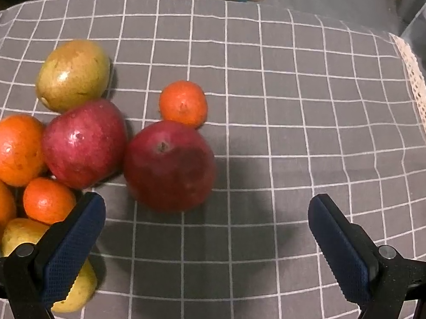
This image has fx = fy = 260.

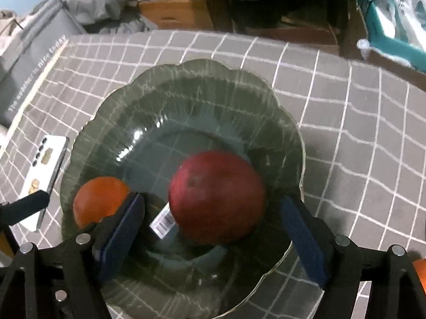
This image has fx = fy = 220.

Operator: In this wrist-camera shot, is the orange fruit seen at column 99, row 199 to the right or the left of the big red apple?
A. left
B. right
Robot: A
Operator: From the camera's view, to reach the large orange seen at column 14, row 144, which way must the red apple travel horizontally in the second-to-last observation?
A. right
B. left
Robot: B
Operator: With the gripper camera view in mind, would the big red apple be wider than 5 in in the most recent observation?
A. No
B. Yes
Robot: A
